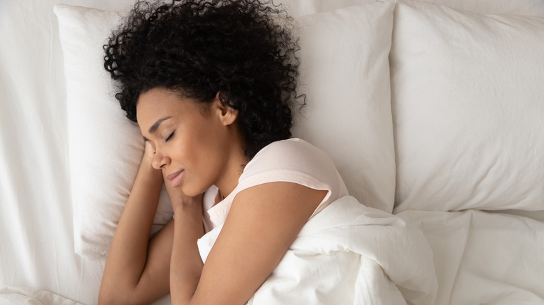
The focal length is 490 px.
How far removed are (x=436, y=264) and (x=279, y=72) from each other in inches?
25.6

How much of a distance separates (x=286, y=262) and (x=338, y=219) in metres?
0.14

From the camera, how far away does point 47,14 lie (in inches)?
56.6

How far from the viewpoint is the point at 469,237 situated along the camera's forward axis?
1.39m

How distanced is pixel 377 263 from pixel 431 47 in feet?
2.25

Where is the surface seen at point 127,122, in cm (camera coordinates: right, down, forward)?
(-39, -8, 132)

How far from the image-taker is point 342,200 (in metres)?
1.09

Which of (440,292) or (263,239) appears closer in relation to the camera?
(263,239)

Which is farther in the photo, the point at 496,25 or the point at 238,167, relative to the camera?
the point at 496,25

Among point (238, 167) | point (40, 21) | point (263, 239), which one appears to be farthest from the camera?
point (40, 21)

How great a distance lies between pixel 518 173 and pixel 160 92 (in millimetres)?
1015

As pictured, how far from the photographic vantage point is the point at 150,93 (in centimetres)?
117

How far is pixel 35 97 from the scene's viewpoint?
4.63 feet

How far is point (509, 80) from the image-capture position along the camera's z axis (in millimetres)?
1383

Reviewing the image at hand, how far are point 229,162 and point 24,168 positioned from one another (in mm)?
620

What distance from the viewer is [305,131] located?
135cm

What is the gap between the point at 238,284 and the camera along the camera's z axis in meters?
1.02

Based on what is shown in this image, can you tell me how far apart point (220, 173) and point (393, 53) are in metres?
0.67

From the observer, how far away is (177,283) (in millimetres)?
1164

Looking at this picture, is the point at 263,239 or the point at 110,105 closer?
the point at 263,239

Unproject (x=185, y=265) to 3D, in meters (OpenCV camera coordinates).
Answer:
(-0.21, 0.28, 1.20)

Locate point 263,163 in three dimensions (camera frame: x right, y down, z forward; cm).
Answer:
(-2, 2, 106)

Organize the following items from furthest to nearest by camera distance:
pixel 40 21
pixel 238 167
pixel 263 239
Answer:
pixel 40 21 → pixel 238 167 → pixel 263 239
